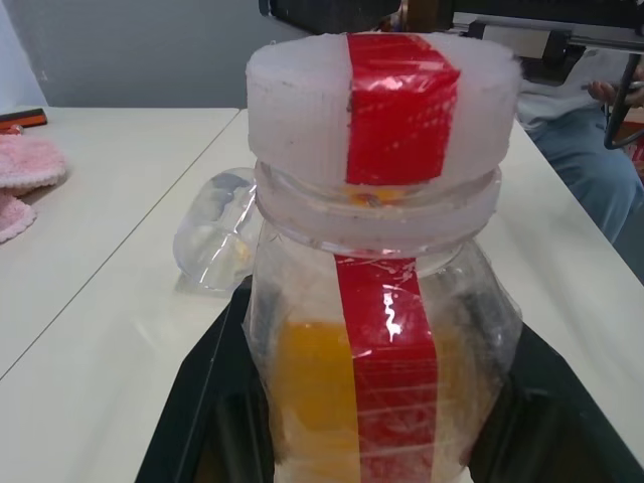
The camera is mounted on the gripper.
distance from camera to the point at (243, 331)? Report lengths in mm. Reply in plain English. The range from the camera to the point at (243, 331) is 69 millimeters.
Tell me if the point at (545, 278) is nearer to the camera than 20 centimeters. No
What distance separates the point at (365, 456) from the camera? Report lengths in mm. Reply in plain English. The point at (365, 456) has a depth from the camera of 63 millimeters.
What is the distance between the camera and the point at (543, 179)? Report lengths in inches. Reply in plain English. The depth of the point at (543, 179) is 15.4 inches.
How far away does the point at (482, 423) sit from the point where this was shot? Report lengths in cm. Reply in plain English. Looking through the camera, the point at (482, 423) is about 6.5 centimeters away.
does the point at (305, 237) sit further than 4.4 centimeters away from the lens Yes
